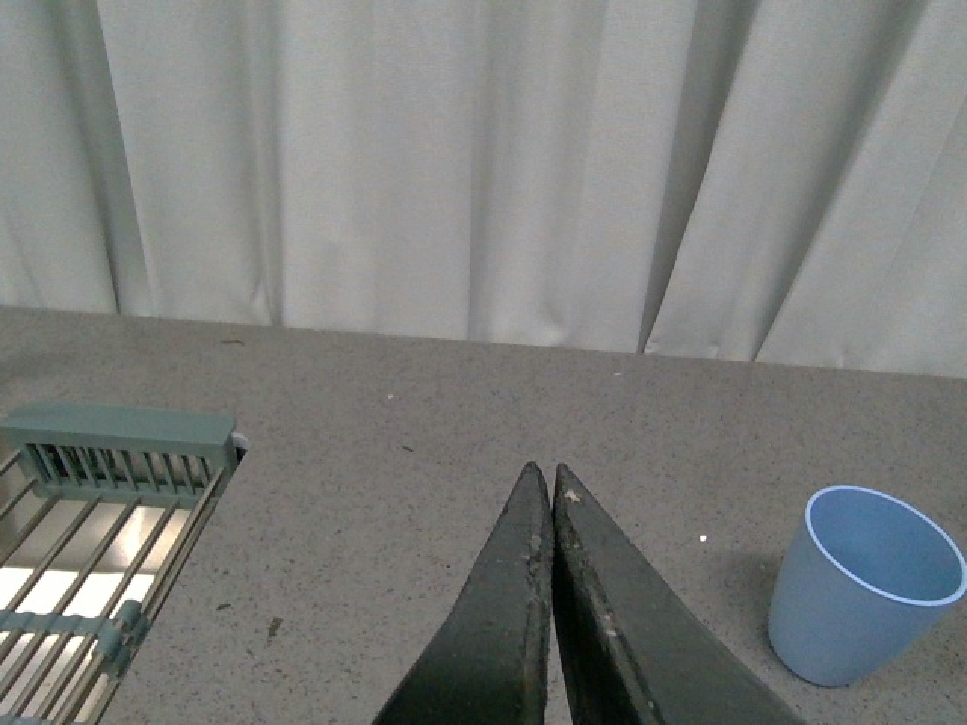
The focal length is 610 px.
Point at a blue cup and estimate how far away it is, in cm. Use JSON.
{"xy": [881, 600], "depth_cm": 29.7}
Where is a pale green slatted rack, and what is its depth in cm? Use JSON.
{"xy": [112, 464], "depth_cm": 49.1}
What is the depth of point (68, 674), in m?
0.351
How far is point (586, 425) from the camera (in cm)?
55.2
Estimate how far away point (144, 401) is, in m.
0.546
